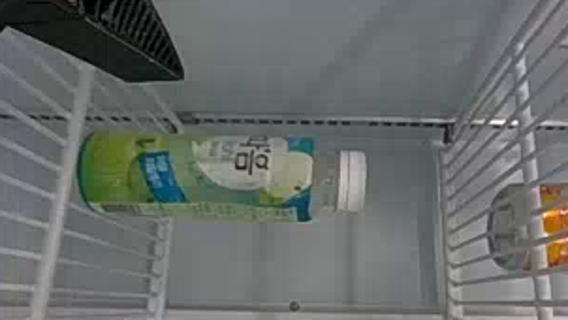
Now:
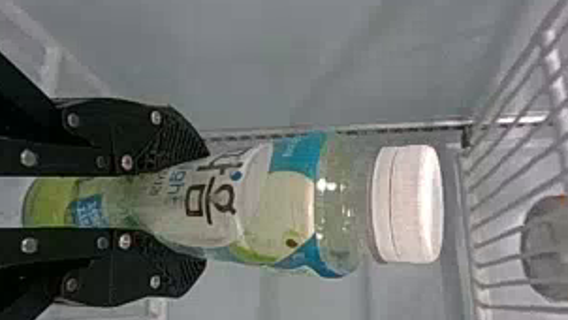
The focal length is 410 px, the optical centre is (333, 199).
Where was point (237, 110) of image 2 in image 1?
[246, 94]
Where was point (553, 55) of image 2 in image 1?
[521, 63]
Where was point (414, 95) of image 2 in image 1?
[404, 92]
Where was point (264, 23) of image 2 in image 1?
[281, 19]
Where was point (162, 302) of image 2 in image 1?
[164, 264]
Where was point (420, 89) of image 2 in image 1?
[410, 87]
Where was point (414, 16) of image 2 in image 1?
[409, 22]
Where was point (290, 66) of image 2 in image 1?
[299, 58]
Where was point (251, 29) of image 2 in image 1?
[269, 23]
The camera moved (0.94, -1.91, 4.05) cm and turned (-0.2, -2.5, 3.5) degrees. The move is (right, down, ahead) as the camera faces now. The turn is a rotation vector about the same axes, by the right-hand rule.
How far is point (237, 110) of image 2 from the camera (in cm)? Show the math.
In image 1: (246, 94)
Lens distortion: small
Without the rotation = (246, 94) rotated by (0.2, 2.5, -3.5) degrees = (258, 98)
Disparity in x = 258 - 237 = 21 px
Pixels from centre = 258 - 333 = -75 px
Depth = (focal length · move right - pixels from centre · move ahead) / disparity = (410 · 0.94 - (-75) · 4.05) / 21 = (385.4 - (-303.75)) / 21 = 689.15 / 21 = 32.8 cm
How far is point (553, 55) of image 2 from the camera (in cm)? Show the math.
In image 1: (521, 63)
Lens distortion: small
Without the rotation = (521, 63) rotated by (0.2, 2.5, -3.5) degrees = (534, 47)
Disparity in x = 534 - 553 = -19 px
Pixels from centre = 534 - 333 = 201 px
Depth = (focal length · move right - pixels from centre · move ahead) / disparity = (410 · 0.94 - 201 · 4.05) / (-19) = (385.4 - 814.05) / (-19) = -428.65 / (-19) = 22.6 cm
